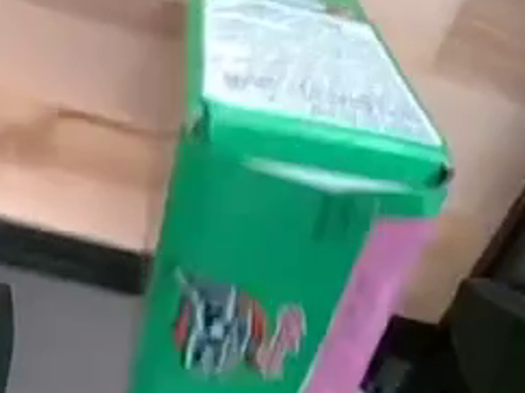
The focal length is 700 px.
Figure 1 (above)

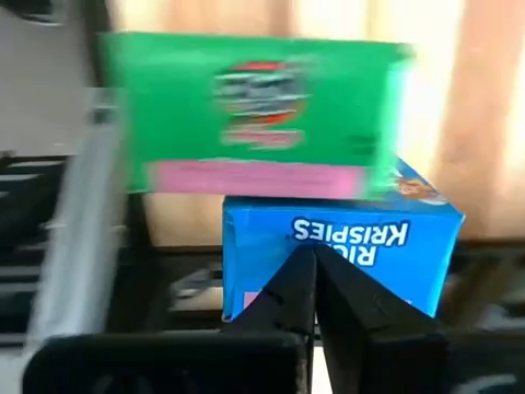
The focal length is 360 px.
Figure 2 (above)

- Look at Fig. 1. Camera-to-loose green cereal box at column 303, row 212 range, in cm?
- 10.7 cm.
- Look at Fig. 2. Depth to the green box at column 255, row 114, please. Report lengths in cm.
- 8.8 cm.
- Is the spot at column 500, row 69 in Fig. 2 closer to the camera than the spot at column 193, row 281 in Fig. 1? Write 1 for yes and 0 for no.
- 0
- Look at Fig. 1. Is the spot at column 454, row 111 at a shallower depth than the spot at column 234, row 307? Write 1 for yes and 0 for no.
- 0
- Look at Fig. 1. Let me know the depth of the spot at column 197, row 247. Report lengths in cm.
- 11.0 cm.
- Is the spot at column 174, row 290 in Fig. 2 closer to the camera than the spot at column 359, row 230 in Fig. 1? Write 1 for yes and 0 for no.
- 0
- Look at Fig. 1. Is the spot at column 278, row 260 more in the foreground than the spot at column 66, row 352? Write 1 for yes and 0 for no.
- 1
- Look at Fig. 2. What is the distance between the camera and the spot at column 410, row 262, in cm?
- 10.4 cm.
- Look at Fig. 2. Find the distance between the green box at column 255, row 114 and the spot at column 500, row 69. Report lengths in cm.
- 18.1 cm.
